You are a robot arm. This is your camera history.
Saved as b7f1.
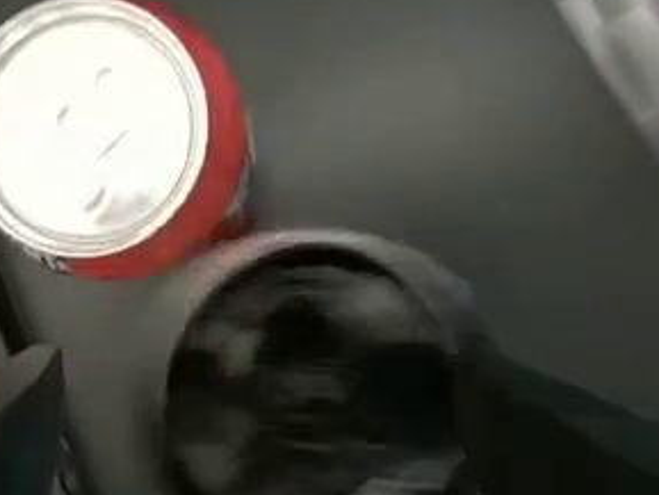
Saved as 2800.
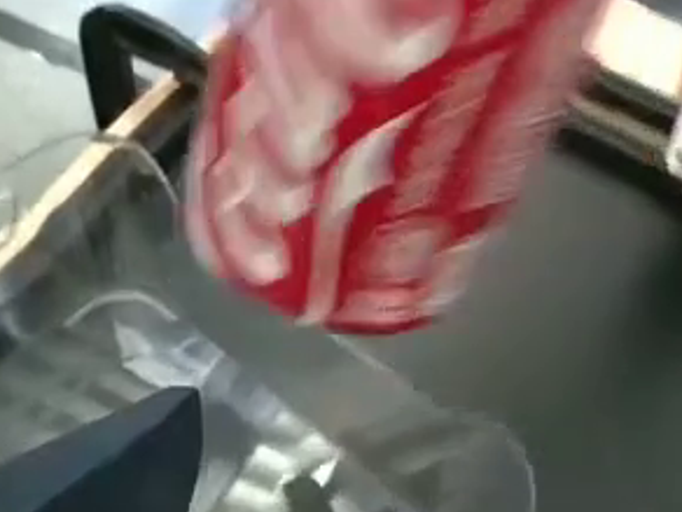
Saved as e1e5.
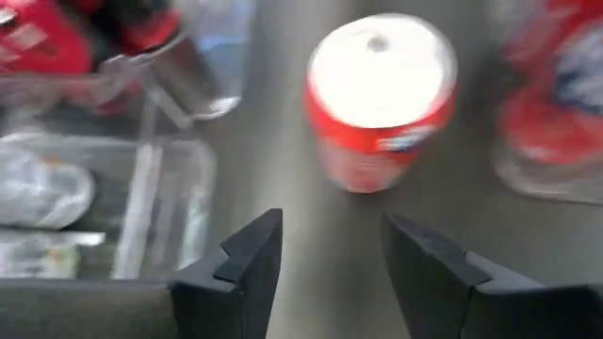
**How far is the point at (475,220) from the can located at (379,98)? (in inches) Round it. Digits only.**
6

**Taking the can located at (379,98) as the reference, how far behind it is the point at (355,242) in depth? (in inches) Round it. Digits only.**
4

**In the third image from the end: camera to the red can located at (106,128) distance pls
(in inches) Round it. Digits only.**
6

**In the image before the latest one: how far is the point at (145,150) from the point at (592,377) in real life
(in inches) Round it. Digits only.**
12

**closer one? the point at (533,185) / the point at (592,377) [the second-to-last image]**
point at (592,377)

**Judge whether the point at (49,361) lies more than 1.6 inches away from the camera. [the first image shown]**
Yes

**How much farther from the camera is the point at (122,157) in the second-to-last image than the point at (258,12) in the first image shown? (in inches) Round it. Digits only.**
7

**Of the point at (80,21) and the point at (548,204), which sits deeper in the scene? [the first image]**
point at (548,204)

